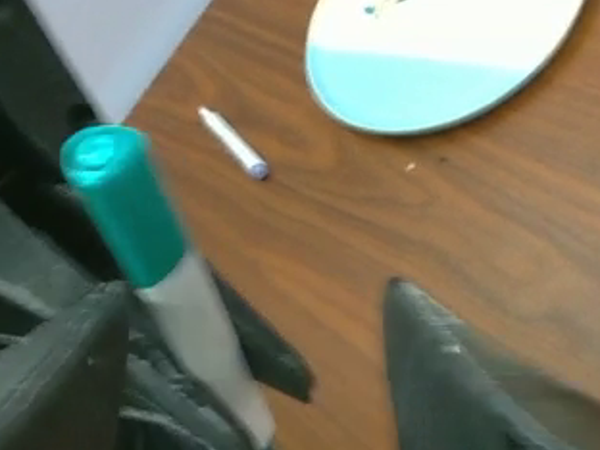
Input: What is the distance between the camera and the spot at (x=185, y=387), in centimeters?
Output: 15.9 centimeters
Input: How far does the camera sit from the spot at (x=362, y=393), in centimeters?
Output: 44.8 centimeters
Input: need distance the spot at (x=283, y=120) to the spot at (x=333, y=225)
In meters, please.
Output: 0.113 meters
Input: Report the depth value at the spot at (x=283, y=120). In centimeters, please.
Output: 58.1 centimeters
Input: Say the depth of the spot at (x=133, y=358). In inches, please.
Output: 6.3 inches
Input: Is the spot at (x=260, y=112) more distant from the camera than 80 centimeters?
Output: No
